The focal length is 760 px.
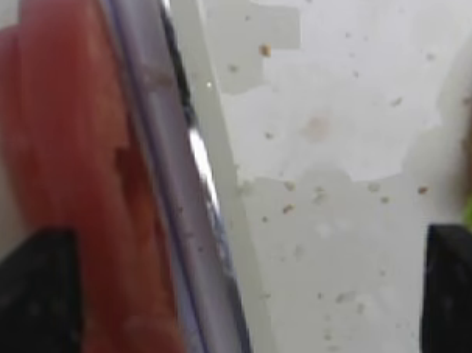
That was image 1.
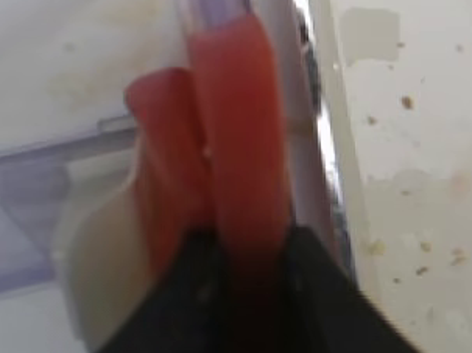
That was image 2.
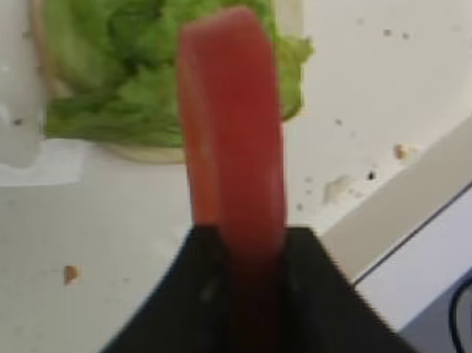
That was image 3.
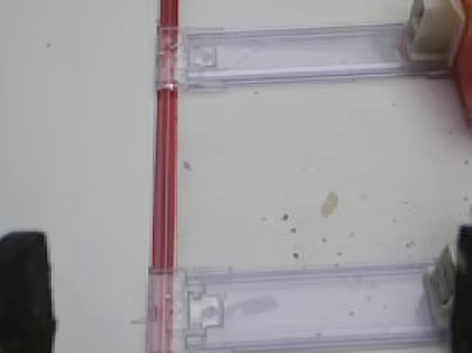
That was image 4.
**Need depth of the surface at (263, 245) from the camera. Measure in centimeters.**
~35.3 cm

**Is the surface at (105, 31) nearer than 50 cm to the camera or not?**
yes

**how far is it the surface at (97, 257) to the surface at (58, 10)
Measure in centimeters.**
~15.3 cm

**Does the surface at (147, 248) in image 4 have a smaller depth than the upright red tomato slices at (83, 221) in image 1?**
no

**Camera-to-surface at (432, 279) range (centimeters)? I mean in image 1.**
~11.5 cm

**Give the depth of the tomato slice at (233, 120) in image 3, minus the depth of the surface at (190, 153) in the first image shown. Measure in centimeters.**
-8.5 cm

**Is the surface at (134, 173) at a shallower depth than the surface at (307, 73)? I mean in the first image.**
yes

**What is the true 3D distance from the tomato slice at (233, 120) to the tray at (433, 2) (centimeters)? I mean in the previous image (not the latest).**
~21.8 cm

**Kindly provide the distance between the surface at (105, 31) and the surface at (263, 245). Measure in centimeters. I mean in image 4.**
~15.3 cm

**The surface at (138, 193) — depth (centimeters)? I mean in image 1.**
~13.1 cm

